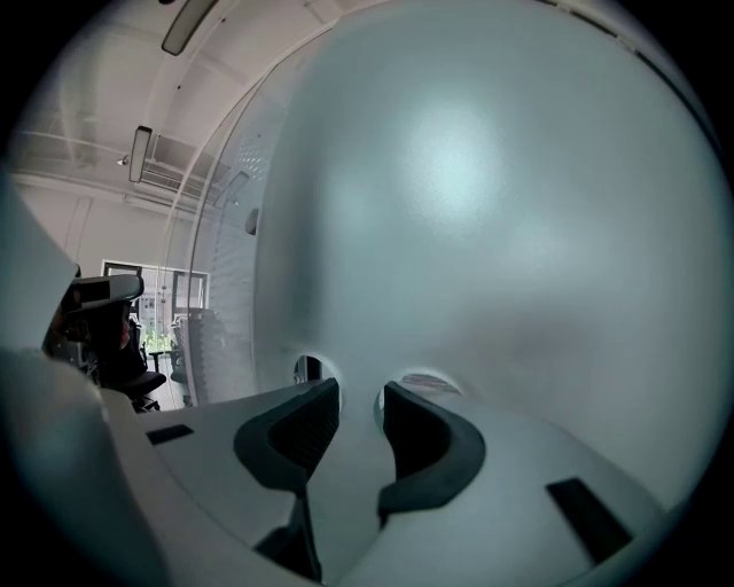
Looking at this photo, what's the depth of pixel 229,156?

Somewhere near 14.4 in.

